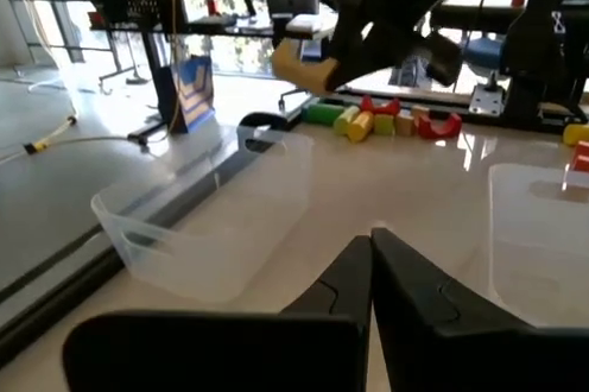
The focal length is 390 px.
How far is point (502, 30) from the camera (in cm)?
90.5
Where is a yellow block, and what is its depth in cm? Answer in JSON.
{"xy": [578, 132], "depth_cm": 57.0}
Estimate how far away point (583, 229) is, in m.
0.37
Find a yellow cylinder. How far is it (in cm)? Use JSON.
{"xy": [360, 128], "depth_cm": 60.4}
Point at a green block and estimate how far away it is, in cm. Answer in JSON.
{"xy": [384, 120], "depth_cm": 62.6}
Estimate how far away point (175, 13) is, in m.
2.17
